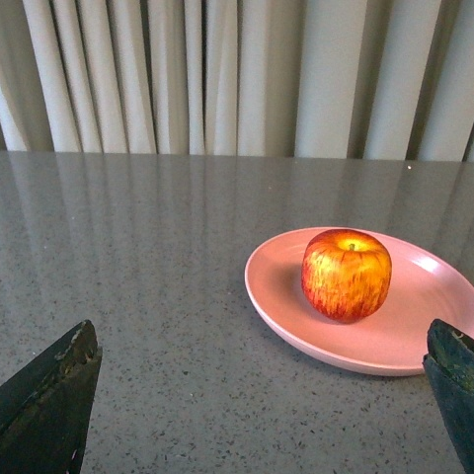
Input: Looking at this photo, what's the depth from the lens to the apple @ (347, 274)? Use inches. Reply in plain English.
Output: The distance between the lens and the apple @ (347, 274) is 11.4 in.
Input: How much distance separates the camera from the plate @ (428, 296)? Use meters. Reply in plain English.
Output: In this image, the depth of the plate @ (428, 296) is roughly 0.354 m.
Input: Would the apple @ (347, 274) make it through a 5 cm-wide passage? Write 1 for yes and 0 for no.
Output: 0
